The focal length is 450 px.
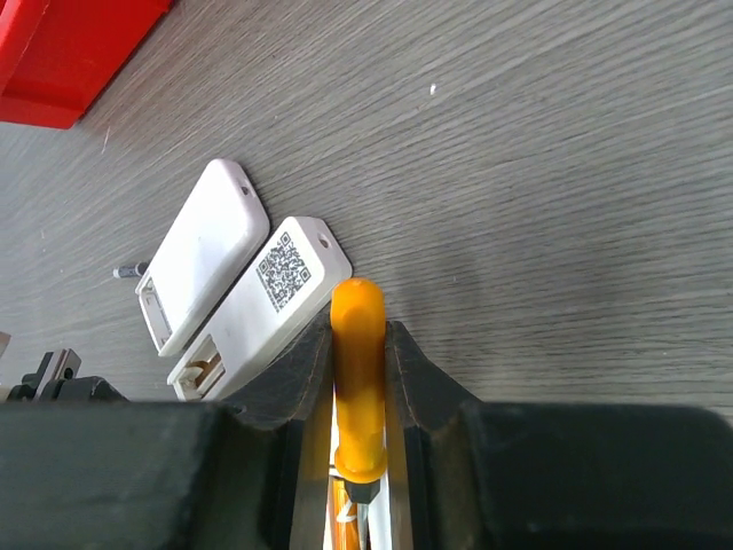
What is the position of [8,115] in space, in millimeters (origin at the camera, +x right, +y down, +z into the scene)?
(-278, -123, 344)

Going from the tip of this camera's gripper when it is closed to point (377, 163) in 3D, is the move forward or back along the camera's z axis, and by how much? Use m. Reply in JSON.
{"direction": "forward", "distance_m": 0.039}

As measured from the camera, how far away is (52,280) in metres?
0.457

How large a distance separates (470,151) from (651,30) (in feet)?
0.202

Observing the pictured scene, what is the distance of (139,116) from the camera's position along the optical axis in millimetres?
322

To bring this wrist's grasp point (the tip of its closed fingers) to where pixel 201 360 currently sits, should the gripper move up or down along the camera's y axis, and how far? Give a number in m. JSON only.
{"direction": "down", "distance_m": 0.030}

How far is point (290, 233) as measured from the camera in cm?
19.4

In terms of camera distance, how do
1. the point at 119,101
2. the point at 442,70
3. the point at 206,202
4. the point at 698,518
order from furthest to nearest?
the point at 119,101
the point at 206,202
the point at 442,70
the point at 698,518

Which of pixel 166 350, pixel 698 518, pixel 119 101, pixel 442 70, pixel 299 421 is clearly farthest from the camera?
pixel 119 101

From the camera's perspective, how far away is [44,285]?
0.473 metres

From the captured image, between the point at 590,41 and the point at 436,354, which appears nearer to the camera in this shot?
the point at 590,41

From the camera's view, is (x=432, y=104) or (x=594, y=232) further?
(x=432, y=104)

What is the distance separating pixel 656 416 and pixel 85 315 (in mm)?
465

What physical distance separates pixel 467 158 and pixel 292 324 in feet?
0.343

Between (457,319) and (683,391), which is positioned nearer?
(683,391)

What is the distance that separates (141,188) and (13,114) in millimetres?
127

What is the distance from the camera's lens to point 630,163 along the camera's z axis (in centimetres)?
13.0

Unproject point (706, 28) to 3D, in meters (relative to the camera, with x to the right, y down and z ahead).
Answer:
(0.089, -0.065, 0.118)

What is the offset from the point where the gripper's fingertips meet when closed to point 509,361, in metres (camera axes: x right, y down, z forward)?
(0.052, 0.012, 0.006)

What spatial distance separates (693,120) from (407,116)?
3.75 inches

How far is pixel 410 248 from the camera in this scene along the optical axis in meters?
0.179

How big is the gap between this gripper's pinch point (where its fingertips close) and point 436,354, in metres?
0.040

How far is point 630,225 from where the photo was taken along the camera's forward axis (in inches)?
5.13

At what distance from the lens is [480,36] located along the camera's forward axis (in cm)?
15.7

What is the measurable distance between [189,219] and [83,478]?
0.240 metres

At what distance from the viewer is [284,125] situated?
224mm

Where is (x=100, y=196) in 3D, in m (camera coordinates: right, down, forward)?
(-0.224, -0.065, 0.371)
